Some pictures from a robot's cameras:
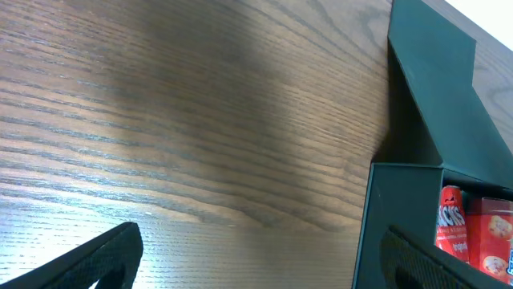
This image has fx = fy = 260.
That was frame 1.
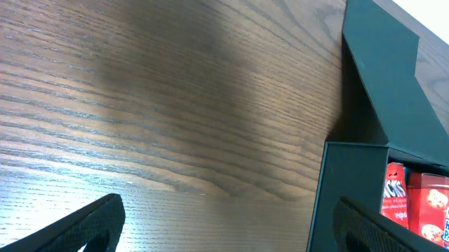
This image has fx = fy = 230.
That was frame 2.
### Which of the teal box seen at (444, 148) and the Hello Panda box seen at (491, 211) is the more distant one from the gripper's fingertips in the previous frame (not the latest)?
The Hello Panda box.

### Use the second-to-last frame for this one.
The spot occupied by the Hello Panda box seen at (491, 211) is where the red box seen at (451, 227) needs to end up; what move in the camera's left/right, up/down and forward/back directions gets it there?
Right: 0.044 m, up: 0.018 m, back: 0.000 m.

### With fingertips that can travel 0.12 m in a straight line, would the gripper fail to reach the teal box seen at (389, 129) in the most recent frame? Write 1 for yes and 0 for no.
1

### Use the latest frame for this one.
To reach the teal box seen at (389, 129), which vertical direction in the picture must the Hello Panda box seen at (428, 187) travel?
Up.

